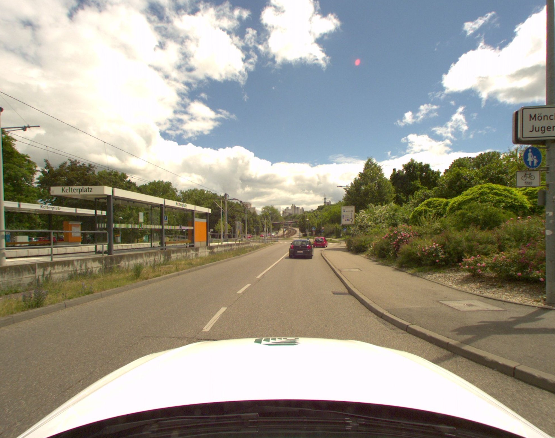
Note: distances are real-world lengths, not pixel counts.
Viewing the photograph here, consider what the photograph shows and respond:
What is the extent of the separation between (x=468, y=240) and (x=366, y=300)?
5.68m

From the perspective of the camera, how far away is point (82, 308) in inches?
228

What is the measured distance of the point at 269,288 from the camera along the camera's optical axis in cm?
803

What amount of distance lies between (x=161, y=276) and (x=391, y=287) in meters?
7.59

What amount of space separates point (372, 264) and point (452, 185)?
18.0 meters

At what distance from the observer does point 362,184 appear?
32153mm

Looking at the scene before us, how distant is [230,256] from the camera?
1866cm

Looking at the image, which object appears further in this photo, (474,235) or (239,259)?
(239,259)

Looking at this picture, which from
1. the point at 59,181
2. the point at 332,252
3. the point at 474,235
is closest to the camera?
the point at 474,235

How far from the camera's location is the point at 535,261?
6104 mm

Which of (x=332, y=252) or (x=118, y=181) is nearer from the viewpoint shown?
(x=332, y=252)

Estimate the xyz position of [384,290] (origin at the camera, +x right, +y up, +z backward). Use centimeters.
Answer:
(287, -190, -729)

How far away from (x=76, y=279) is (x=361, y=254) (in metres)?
17.7

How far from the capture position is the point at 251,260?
1741cm

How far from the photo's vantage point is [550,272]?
588 cm

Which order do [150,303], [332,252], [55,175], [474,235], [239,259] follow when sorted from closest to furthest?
[150,303] → [474,235] → [239,259] → [332,252] → [55,175]

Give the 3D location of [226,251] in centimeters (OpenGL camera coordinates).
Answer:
(-422, -268, -2212)

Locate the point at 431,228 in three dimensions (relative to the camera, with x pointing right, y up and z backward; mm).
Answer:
(7530, -493, -13516)

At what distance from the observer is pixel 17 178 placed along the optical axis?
22.7 m

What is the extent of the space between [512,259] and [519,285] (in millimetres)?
736

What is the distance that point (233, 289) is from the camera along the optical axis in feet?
25.7

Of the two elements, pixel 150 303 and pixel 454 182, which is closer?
pixel 150 303

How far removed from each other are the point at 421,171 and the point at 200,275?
4488cm
